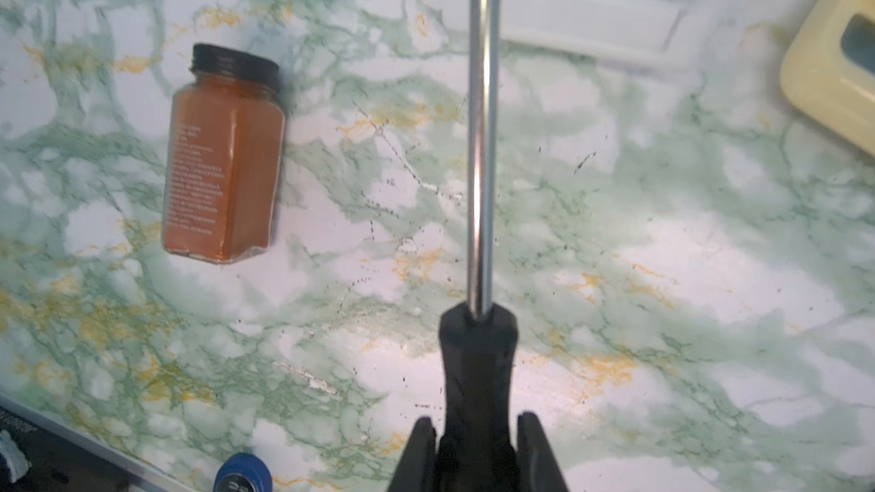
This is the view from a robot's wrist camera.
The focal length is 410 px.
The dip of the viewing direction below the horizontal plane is 75 deg.
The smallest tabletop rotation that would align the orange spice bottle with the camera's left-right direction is 80 deg.
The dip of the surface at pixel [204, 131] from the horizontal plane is 2 deg.
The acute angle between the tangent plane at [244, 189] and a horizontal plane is 79 deg.
